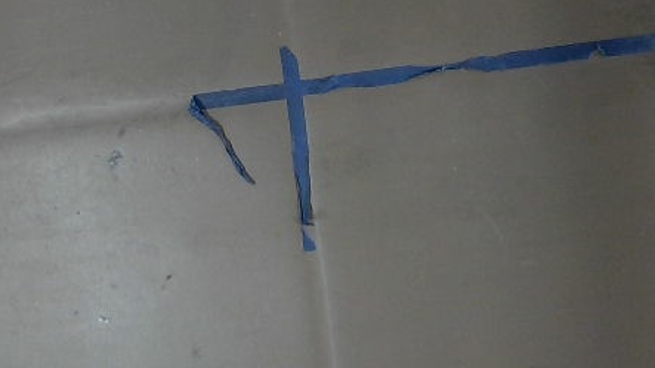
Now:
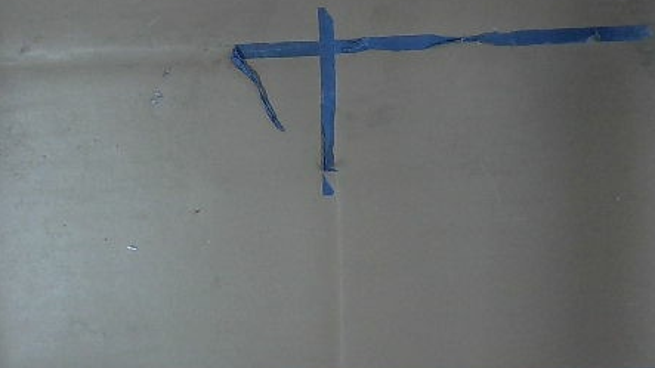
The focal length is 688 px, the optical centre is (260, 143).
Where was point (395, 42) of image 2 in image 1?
[368, 77]
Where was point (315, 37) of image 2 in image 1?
[279, 79]
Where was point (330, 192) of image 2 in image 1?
[312, 247]
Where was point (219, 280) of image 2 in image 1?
[200, 349]
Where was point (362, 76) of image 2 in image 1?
[335, 117]
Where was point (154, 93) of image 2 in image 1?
[112, 154]
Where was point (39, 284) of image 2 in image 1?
[11, 364]
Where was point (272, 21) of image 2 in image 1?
[231, 66]
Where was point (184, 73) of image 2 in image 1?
[141, 129]
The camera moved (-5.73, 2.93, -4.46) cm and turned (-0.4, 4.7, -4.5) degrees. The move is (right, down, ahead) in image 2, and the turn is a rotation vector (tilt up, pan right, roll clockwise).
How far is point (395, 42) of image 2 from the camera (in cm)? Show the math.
Same point in image 1: (368, 77)
Lens distortion: small
Without the rotation = (368, 77) rotated by (0.4, -4.7, 4.5) degrees = (316, 79)
Shift in x = 316 - 395 = -79 px
Pixels from centre = 316 - 260 = 56 px
Depth = (focal length * move right - pixels from centre * move ahead) / shift = (688 * (-5.73) - 56 * (-4.46)) / (-79) = (-3942.24 - (-249.76)) / (-79) = -3692.48 / (-79) = 46.7 cm
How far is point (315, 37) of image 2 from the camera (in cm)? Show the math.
Same point in image 1: (279, 79)
Lens distortion: small
Without the rotation = (279, 79) rotated by (0.4, -4.7, 4.5) degrees = (228, 74)
Shift in x = 228 - 315 = -87 px
Pixels from centre = 228 - 260 = -32 px
Depth = (focal length * move right - pixels from centre * move ahead) / shift = (688 * (-5.73) - (-32) * (-4.46)) / (-87) = (-3942.24 - 142.72) / (-87) = -4084.96 / (-87) = 47.0 cm
